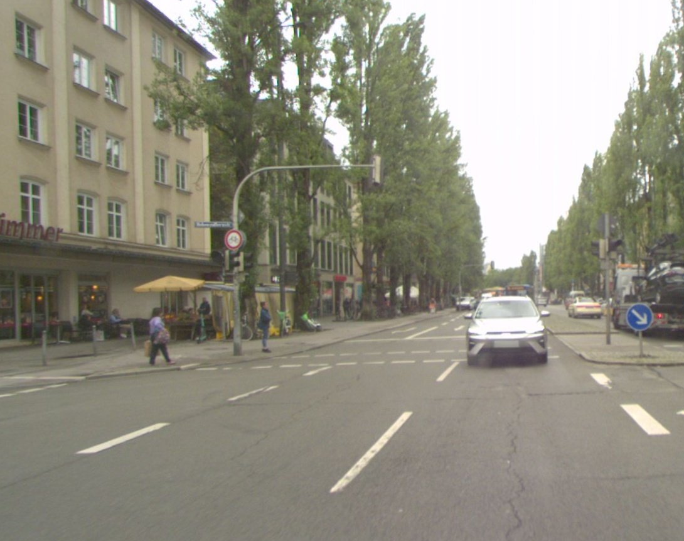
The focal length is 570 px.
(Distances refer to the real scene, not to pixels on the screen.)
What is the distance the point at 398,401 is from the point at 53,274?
20.2m

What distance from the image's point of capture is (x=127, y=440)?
8143 mm

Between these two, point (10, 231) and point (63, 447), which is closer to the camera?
point (63, 447)

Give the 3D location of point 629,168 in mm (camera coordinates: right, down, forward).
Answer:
(32233, -11627, 58468)

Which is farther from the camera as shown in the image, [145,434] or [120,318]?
[120,318]

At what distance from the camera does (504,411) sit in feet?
25.0

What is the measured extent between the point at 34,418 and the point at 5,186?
51.7 ft

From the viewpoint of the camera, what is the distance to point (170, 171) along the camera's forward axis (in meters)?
33.6

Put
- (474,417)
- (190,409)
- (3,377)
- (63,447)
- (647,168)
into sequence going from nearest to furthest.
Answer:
(474,417), (63,447), (190,409), (3,377), (647,168)

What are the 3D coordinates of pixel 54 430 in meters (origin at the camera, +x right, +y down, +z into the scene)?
(-3.67, 2.24, 9.21)

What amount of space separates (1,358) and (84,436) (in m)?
13.8

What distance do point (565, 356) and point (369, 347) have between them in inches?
314

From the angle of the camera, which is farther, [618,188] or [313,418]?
[618,188]

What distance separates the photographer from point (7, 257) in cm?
2379

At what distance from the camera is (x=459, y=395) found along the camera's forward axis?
9294 millimetres

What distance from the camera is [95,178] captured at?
28220 mm

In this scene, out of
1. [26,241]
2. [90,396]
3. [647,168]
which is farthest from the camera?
[647,168]

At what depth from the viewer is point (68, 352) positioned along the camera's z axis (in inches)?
886

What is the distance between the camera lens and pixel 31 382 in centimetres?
1510

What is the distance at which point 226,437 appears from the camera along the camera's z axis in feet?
25.5

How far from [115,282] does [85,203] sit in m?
3.50

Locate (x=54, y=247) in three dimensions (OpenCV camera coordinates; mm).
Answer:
(-9285, -707, 23767)

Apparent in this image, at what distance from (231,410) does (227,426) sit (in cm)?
117
